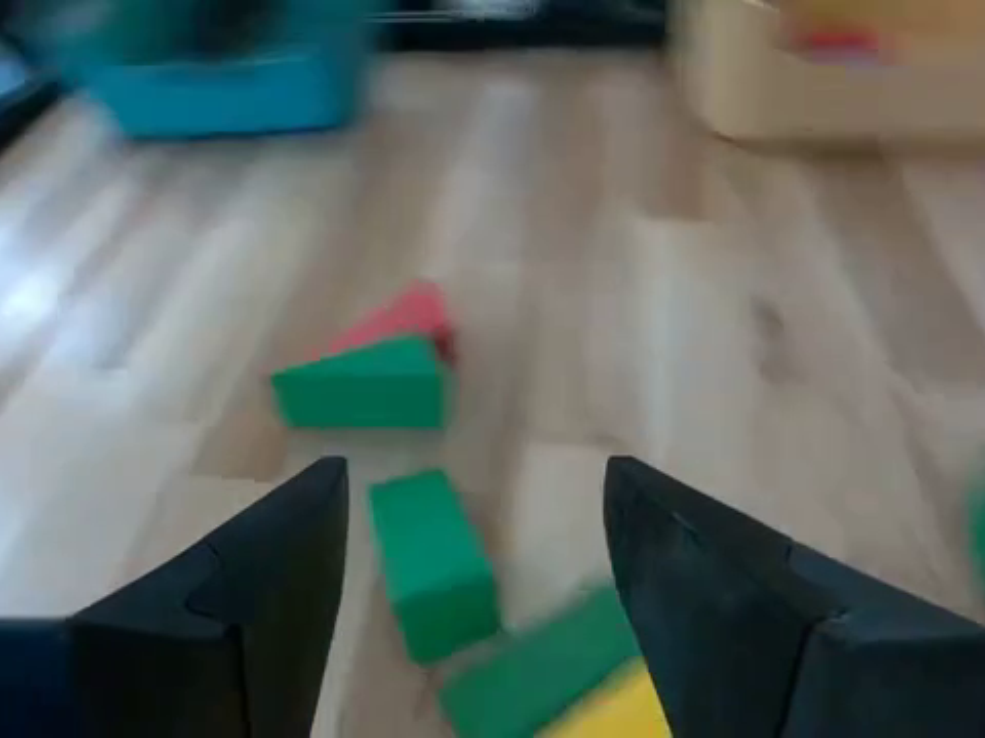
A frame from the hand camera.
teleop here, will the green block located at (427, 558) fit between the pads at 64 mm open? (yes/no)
Yes

